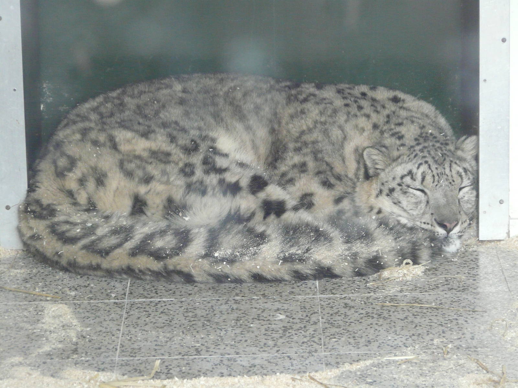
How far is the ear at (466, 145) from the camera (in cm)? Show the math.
Edge pixels: (467, 135), (467, 158)
Physical size ≈ 3.9 cm
Size in pixels = 158 - 135 = 23 px
Focal length ≈ 2680 px
Distance from the camera = focal length * physical size / size in pixels = 2680 * 3.9 / 23 = 454.4 cm
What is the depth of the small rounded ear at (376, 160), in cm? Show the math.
Edge pixels: (372, 146), (372, 177)
Physical size ≈ 5.3 cm
Size in pixels = 177 - 146 = 31 px
Distance from the camera = focal length * physical size / size in pixels = 2680 * 5.3 / 31 = 458.2 cm
